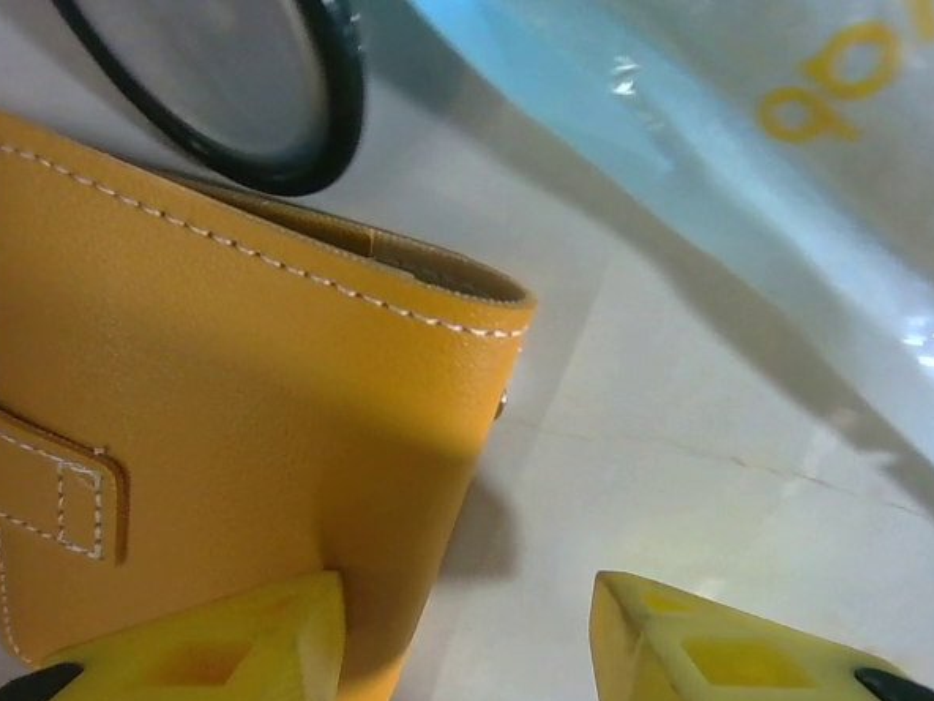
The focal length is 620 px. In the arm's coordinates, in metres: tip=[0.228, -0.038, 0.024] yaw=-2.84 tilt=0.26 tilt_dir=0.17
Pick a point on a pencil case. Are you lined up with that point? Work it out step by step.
Pencil case: at (196, 363)
Where the gripper would land: (486, 548)
Offset right in the image ≈ -0.034 m
Offset up in the image ≈ 0.038 m
Image right, in the arm's axes = (cos(yaw), sin(yaw)) = (cos(-2.84), sin(-2.84)) = (-0.955, -0.297)
Image up, in the arm's axes = (-sin(yaw), cos(yaw)) = (0.297, -0.955)
Move = offset right × image right + offset up × image up = -0.034 × (-0.955, -0.297) + 0.038 × (0.297, -0.955) = (0.044, -0.026) m
Goal = tip + move = (0.228, -0.038) + (0.044, -0.026) = (0.272, -0.064) m
Length of the move = √(0.044² + (-0.026)²) = 0.051 m
Lined up (within 0.02 m)? 0.051 ≥ 0.02, so no
